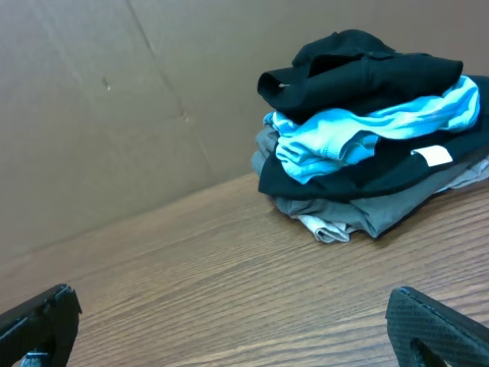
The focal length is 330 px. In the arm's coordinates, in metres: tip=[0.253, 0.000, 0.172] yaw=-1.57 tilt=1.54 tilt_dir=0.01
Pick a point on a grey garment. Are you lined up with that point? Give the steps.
Grey garment: at (331, 218)
Going straight down, the gripper lands: below the picture
Gap right in the picture: about 0.053 m
Gap up in the picture: about 0.246 m
Picture right, in the arm's axes = (cos(yaw), sin(yaw)) = (cos(-1.57), sin(-1.57)) = (0.001, -1.000)
Picture up, in the arm's axes = (-sin(yaw), cos(yaw)) = (1.000, 0.001)
Move = gap right * picture right + gap up * picture up = 0.053 * (0.001, -1.000) + 0.246 * (1.000, 0.001) = (0.246, -0.053) m
Target = tip + move = (0.253, 0.000) + (0.246, -0.053) = (0.499, -0.053) m
Distance to move = sqrt(0.246^2 + (-0.053)^2) = 0.252 m
Lined up (within 0.02 m)? 0.252 >= 0.02, so no
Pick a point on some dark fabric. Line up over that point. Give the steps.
Dark fabric: at (349, 74)
Going straight down, the gripper lands: below the picture
Gap right in the picture: about 0.123 m
Gap up in the picture: about 0.307 m
Picture right, in the arm's axes = (cos(yaw), sin(yaw)) = (cos(-1.57), sin(-1.57)) = (0.001, -1.000)
Picture up, in the arm's axes = (-sin(yaw), cos(yaw)) = (1.000, 0.001)
Move = gap right * picture right + gap up * picture up = 0.123 * (0.001, -1.000) + 0.307 * (1.000, 0.001) = (0.307, -0.123) m
Target = tip + move = (0.253, 0.000) + (0.307, -0.123) = (0.560, -0.123) m
Distance to move = sqrt(0.307^2 + (-0.123)^2) = 0.331 m
Lined up already (within 0.02 m)? 0.331 >= 0.02, so no
